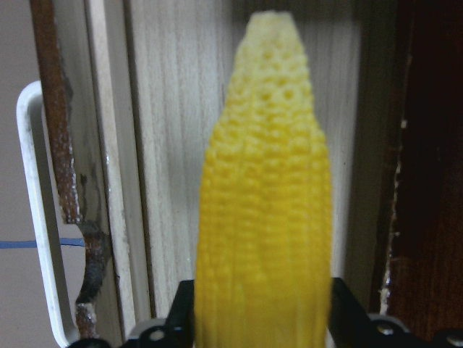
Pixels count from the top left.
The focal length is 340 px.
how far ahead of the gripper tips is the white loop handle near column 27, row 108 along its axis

2.2 cm

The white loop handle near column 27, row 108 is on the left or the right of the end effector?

left

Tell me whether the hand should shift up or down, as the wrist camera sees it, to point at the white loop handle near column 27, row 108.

up

